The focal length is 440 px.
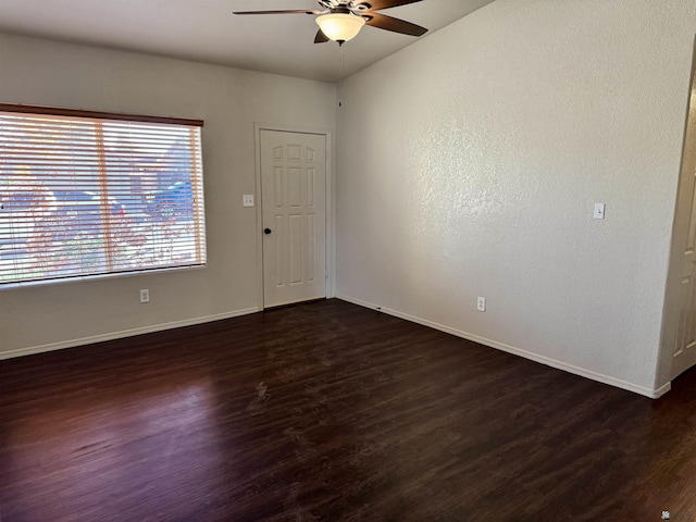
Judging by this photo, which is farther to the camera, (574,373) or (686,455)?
(574,373)

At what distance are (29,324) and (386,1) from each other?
363cm

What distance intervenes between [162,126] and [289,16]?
5.13 feet

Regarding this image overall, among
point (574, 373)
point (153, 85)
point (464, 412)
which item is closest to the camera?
point (464, 412)

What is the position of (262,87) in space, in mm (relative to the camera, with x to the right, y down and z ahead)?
(-898, -1824, 4629)

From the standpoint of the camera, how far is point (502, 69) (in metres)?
3.51

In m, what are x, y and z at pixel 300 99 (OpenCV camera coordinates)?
(-0.53, -1.81, 4.93)

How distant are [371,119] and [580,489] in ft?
12.7

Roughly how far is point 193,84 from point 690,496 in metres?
4.62

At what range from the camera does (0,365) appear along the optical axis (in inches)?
134

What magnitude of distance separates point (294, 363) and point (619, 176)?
2.67 meters

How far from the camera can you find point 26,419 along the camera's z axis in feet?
8.63

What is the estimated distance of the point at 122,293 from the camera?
4004mm

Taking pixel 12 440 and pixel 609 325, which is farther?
pixel 609 325

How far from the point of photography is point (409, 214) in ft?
14.7

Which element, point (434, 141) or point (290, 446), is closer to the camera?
point (290, 446)

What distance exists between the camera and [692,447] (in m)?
2.34

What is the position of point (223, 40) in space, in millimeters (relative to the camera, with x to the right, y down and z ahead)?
(-1042, -1844, 3686)

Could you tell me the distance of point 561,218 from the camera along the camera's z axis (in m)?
3.24

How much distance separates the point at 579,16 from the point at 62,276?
4409 mm

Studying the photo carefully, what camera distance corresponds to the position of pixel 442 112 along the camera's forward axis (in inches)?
158

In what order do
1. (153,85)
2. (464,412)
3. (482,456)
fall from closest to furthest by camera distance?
1. (482,456)
2. (464,412)
3. (153,85)

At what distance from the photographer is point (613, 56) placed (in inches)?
112
